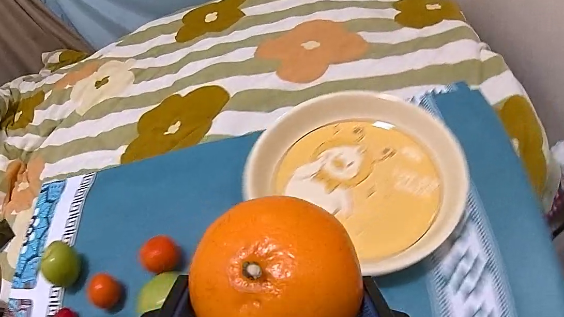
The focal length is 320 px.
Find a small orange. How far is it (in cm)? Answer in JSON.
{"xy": [276, 289], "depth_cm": 8.8}
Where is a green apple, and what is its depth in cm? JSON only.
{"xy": [61, 261], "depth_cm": 28.5}
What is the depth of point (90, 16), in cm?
121.3
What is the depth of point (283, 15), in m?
0.865
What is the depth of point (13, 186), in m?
0.800
